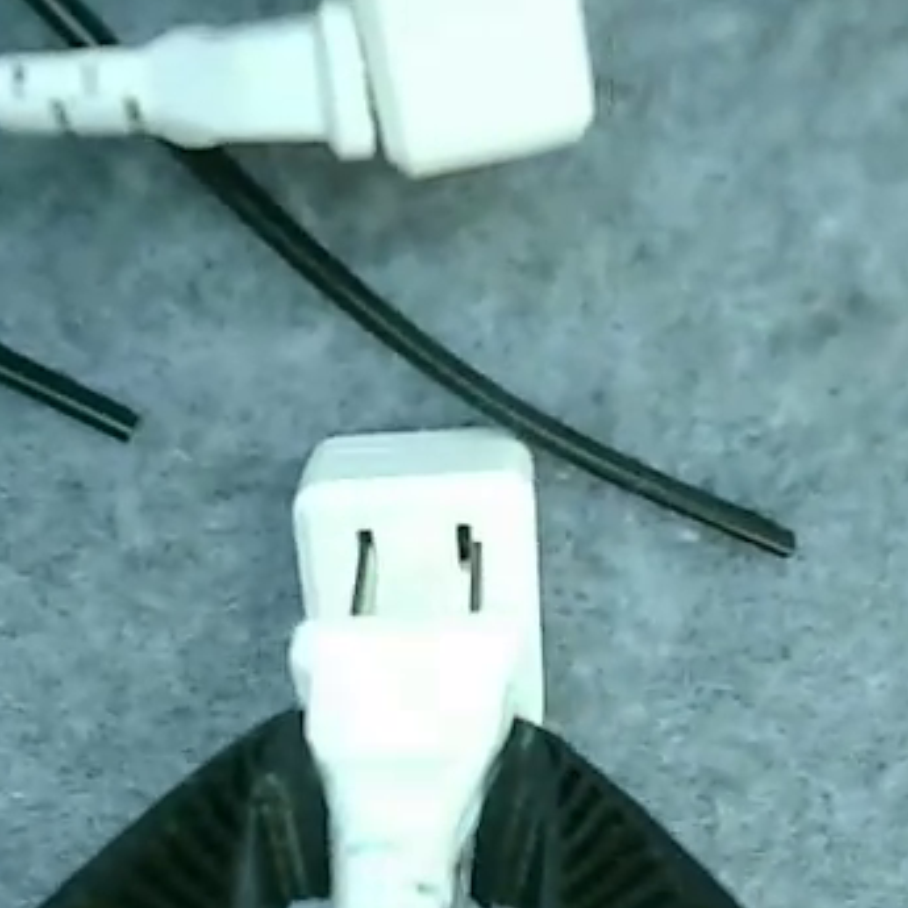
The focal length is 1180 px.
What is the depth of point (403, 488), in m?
0.138
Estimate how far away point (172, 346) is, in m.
0.149
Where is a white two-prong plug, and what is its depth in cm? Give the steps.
Position in the image: (419, 654)
Endpoints: (306, 733), (511, 725)
Size in the image = sqrt((511 - 306)^2 + (733 - 725)^2) = 205 px
Real size: about 2.1 cm
Distance from the camera = focal length * real size / size in the image = 1180 * 2.1 / 205 = 12.1 cm
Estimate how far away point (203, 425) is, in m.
0.154
